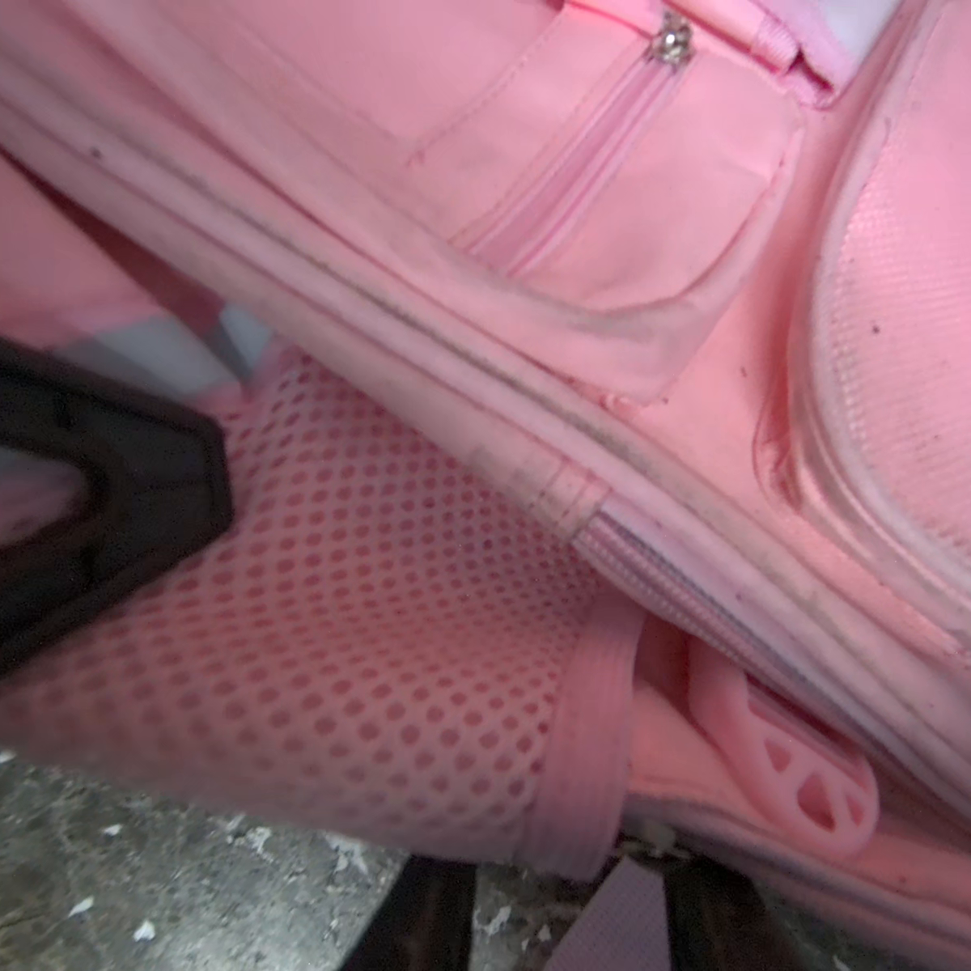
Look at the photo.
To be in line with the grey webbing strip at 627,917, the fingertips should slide 1.8 centimeters to the right.
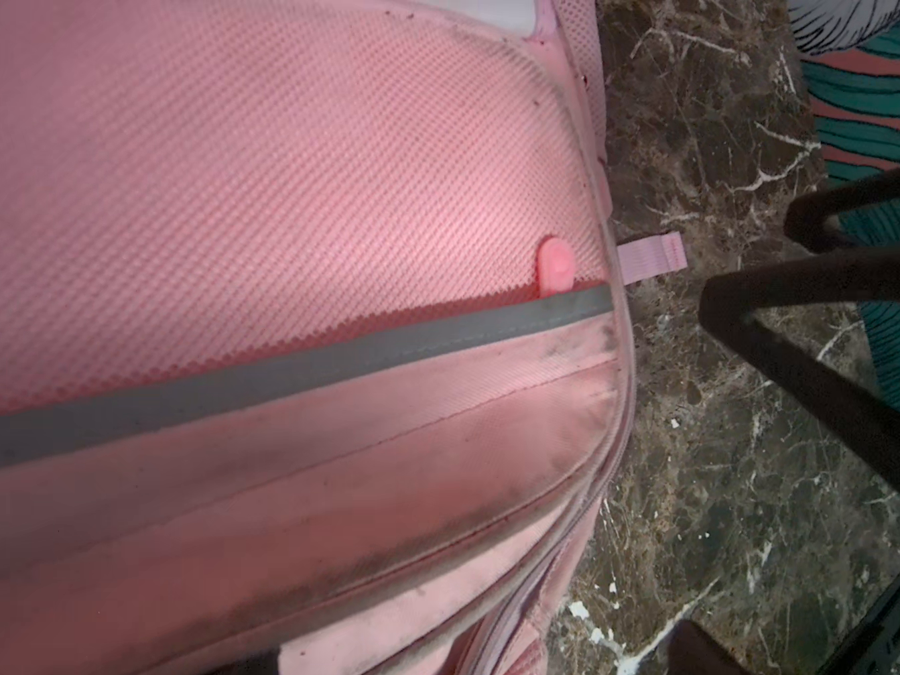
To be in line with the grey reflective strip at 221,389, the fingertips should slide 5.1 centimeters to the left.
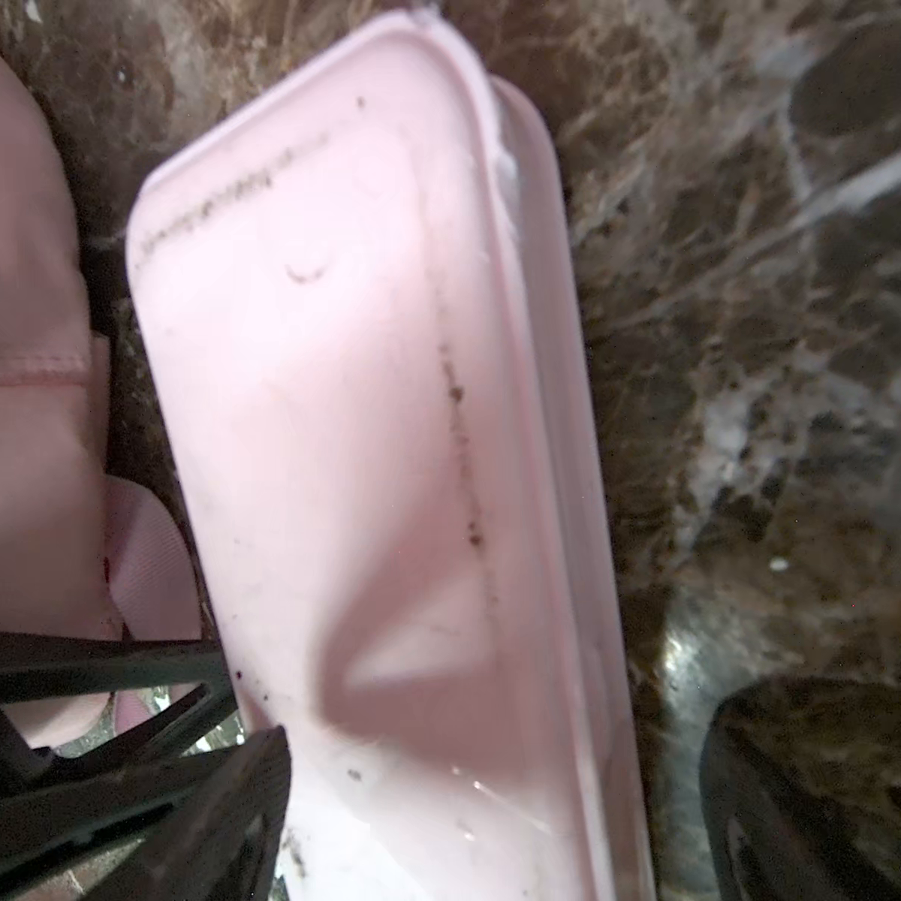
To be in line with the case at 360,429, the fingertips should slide 2.0 centimeters to the left.
